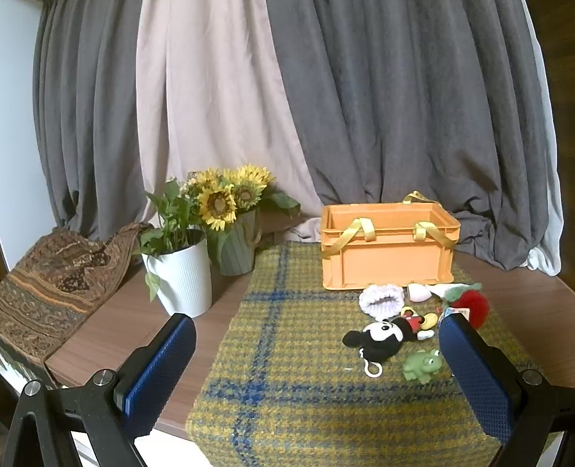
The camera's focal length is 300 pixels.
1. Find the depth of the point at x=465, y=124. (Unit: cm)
59cm
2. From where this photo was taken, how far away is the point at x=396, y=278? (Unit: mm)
601mm
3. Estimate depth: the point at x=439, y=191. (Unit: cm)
77cm
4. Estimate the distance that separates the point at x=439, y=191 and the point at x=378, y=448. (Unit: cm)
71cm
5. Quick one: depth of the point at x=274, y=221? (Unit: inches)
36in
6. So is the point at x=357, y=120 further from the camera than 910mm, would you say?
no
